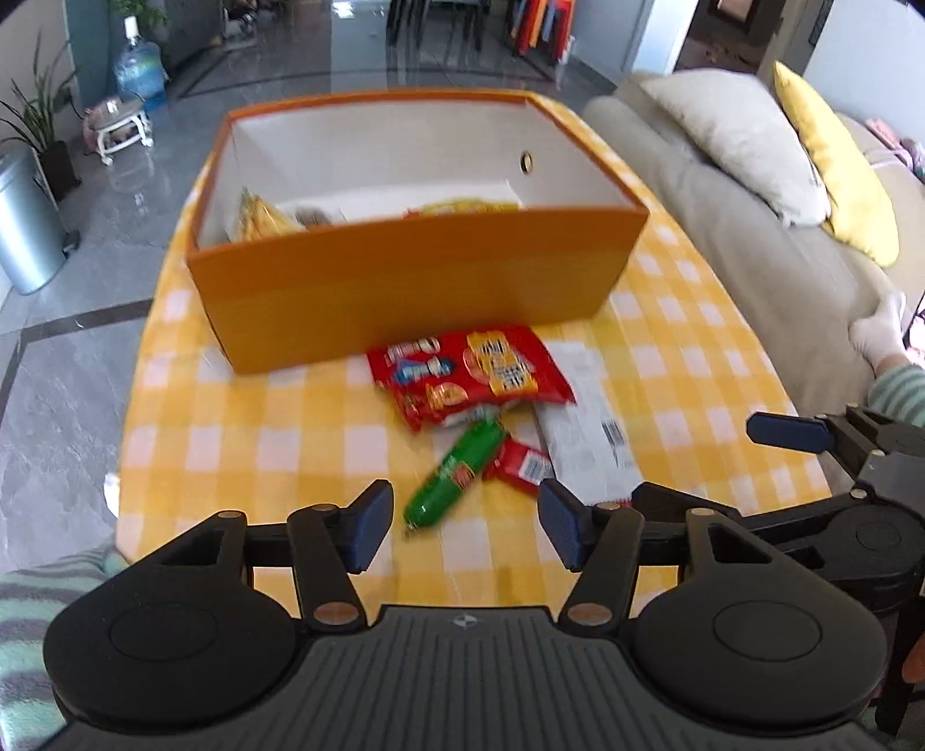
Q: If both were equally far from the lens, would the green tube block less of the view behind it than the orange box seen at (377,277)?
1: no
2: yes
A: 2
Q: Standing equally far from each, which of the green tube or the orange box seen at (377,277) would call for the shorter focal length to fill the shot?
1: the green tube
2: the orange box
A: 2
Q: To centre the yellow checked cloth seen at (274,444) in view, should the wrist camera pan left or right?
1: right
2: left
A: 2
